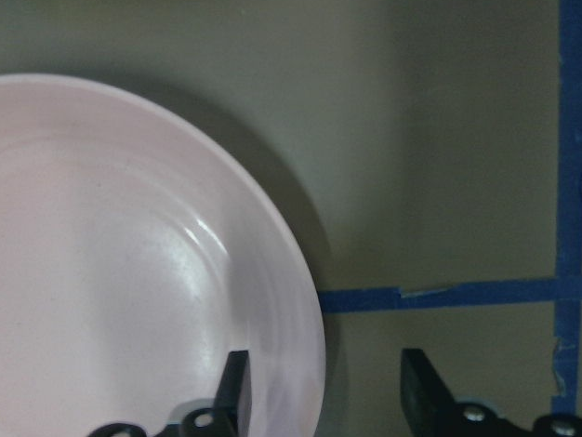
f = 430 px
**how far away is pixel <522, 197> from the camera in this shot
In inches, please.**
Looks like 6.5 in.

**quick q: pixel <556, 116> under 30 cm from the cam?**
yes

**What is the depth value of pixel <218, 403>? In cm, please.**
11.9 cm.

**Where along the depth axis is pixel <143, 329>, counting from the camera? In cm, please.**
Around 18.2 cm.

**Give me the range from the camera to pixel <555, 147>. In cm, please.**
Looks like 16.1 cm.

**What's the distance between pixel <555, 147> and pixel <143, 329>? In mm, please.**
approx 178 mm

